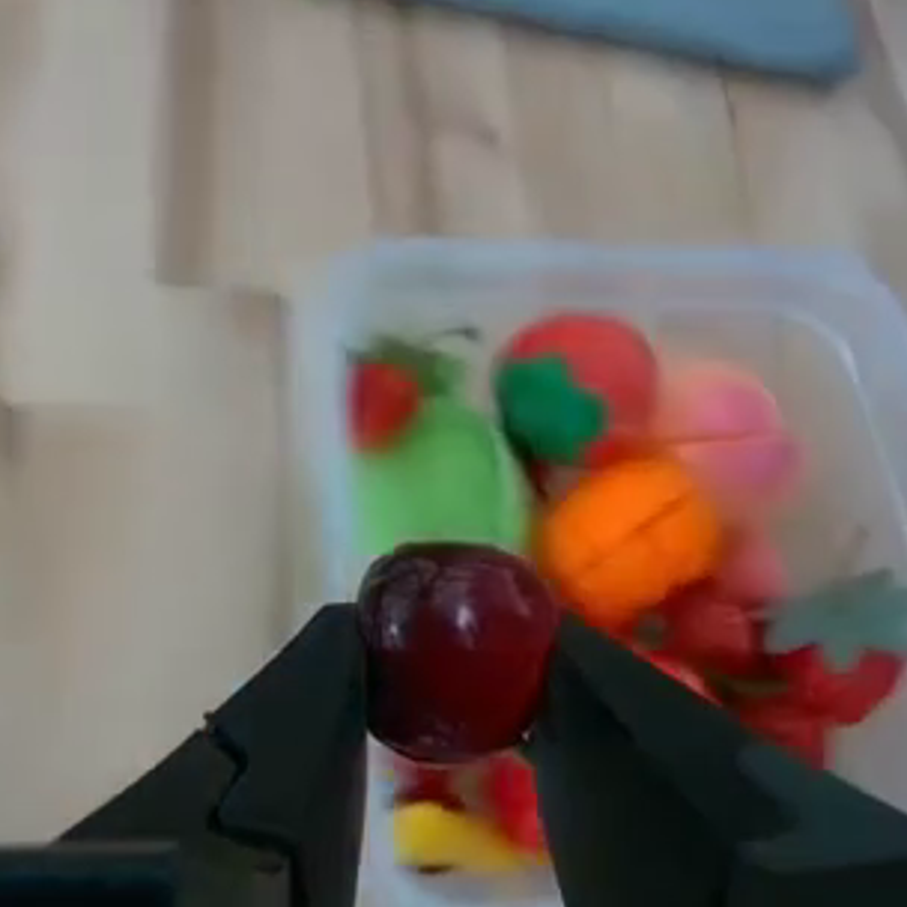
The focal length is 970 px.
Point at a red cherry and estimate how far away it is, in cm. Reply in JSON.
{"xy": [454, 601], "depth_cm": 9.4}
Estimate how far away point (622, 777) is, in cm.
7.4
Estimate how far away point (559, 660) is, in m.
0.092
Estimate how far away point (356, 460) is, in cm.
23.6
